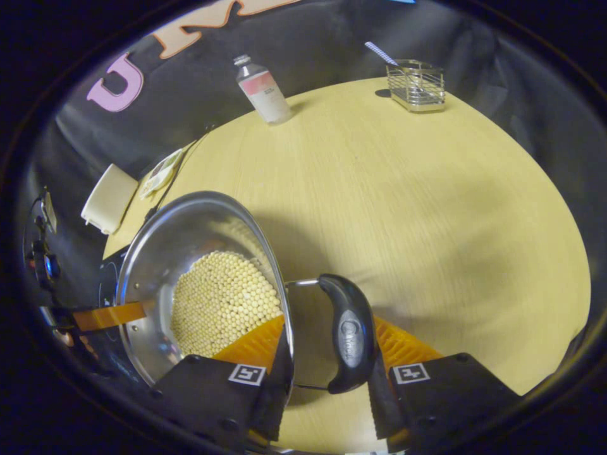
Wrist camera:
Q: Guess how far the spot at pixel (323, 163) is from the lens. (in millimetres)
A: That's 255 mm.
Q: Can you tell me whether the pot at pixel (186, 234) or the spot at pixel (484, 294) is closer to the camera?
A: Going with the spot at pixel (484, 294).
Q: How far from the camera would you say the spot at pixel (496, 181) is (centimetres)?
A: 14.9 cm or so.
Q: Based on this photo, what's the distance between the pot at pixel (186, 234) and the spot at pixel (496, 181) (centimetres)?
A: About 37.7 cm apart.
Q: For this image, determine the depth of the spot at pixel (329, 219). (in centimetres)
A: The camera is 20.8 cm from the spot at pixel (329, 219).
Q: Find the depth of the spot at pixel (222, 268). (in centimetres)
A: Approximately 22.2 cm.
